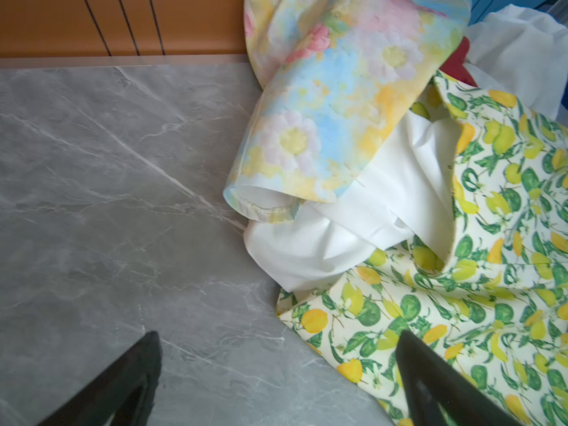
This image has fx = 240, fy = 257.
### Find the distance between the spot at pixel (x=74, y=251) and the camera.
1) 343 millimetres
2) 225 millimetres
2

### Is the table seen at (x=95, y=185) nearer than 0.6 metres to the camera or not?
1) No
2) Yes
2

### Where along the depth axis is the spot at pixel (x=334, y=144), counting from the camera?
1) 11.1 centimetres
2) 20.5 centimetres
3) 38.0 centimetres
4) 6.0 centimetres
2

